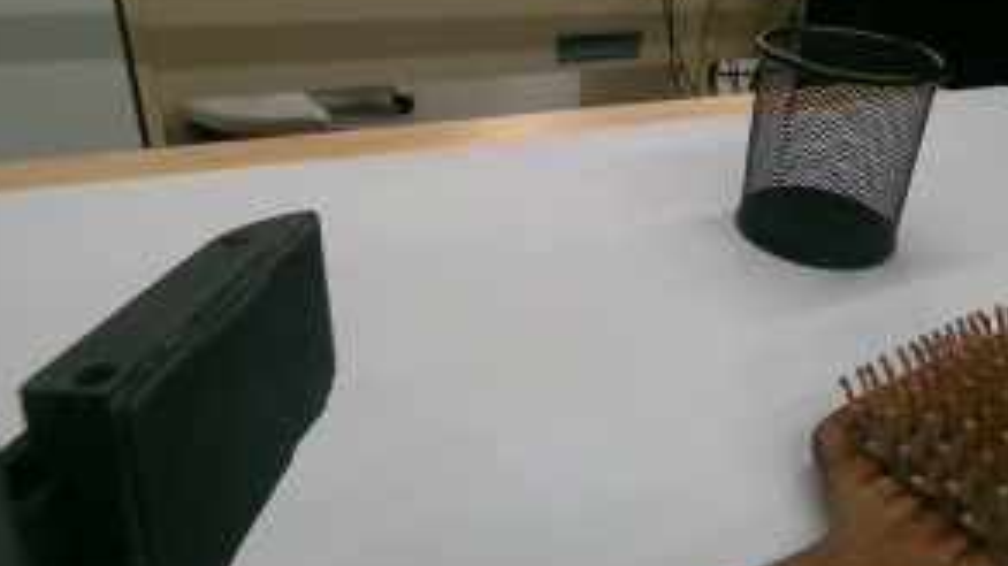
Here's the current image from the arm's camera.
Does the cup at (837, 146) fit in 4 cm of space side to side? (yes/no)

no

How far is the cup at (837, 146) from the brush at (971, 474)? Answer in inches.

6.5 in

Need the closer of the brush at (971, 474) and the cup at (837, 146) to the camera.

the brush

